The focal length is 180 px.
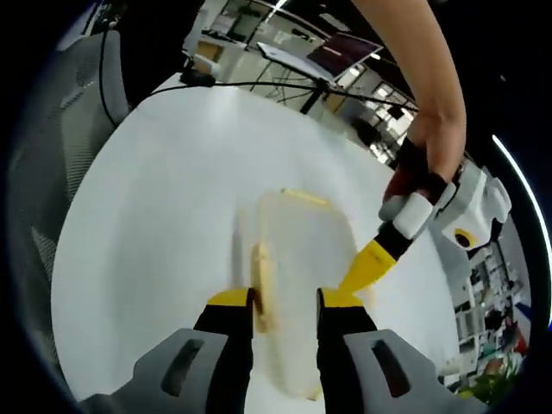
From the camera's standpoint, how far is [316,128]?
1.803 feet

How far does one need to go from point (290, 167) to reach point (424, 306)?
0.499 m

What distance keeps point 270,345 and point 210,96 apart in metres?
0.478

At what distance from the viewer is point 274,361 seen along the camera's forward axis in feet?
0.439

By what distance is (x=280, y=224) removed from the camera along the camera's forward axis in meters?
0.239

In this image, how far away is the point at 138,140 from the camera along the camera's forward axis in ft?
0.617

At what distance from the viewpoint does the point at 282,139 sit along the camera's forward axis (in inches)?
14.90

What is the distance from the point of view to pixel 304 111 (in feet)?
2.558

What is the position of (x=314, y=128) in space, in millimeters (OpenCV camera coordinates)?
(101, -261, 538)

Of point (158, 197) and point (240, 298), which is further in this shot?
point (158, 197)

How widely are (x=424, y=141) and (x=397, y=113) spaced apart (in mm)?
5107

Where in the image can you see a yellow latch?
(261,289)

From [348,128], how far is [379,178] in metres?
4.131

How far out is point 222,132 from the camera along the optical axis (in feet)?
0.948

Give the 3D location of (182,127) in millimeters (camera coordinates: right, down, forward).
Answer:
(-164, -136, 246)

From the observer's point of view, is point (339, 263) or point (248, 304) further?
point (339, 263)

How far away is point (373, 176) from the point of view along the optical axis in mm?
586

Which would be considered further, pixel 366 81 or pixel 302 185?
pixel 366 81
